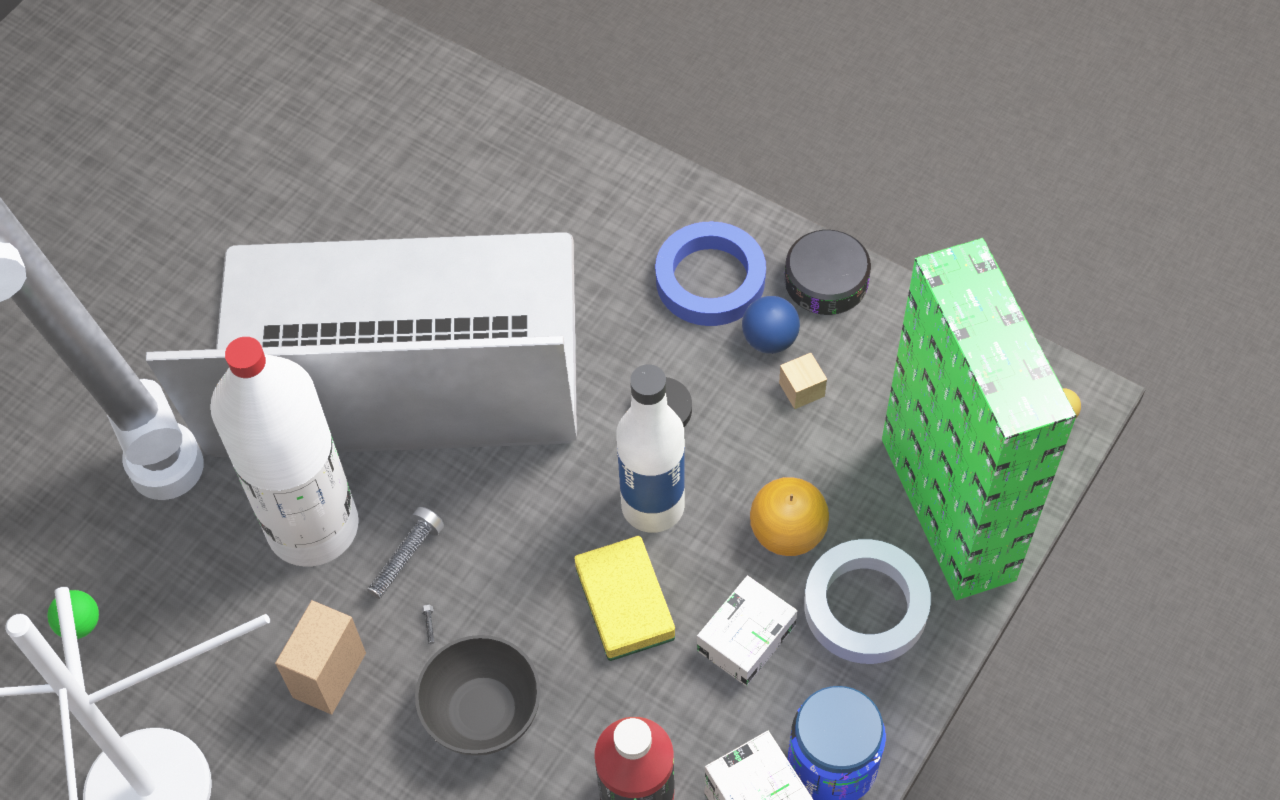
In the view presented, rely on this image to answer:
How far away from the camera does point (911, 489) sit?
1.739 metres

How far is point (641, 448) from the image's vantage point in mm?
1617

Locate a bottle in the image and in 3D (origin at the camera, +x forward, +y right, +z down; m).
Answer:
(651, 455), at (1.621, 0.010, 0.048)

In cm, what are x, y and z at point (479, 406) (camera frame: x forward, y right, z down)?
(170.4, -14.7, 0.6)

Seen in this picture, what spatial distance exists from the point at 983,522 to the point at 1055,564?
89.6 cm

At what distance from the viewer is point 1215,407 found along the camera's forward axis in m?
2.531

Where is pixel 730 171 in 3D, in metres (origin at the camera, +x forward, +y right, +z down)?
(2.750, 0.134, -0.338)

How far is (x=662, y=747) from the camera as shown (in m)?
1.524

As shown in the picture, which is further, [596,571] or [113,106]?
[113,106]

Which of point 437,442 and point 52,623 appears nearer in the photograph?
point 52,623

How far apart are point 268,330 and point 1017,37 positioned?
1473 millimetres

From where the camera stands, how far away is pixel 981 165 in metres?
2.745

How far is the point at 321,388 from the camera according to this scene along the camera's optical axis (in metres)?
1.655

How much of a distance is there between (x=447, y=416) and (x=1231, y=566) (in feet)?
3.895

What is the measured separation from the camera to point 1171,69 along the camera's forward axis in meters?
2.827

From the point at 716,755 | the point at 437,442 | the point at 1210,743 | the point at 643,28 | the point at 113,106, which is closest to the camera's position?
the point at 716,755

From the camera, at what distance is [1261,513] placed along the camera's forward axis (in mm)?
2450

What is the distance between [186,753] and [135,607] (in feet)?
0.531
